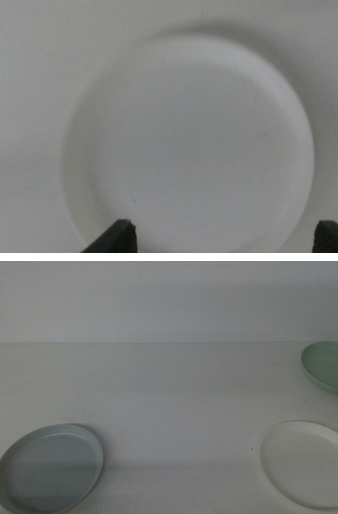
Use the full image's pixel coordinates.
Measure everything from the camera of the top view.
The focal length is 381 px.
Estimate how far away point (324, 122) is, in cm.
27.3
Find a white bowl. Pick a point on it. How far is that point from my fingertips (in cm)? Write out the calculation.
Where the fingertips would meet: at (221, 250), depth ≈ 11.9 cm
White bowl: at (188, 158), depth ≈ 28.6 cm
Ahead = object depth − fingertip depth = 28.6 − 11.9 = 16.7 cm
Right of the fingertips ≈ -1.5 cm
Down from the fingertips ≈ -2.4 cm
Total distance = √(ahead² + right² + down²) = √(16.7² + (-1.5)² + (-2.4)²) = 16.9 cm
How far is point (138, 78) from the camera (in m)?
0.299
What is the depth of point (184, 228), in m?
0.280
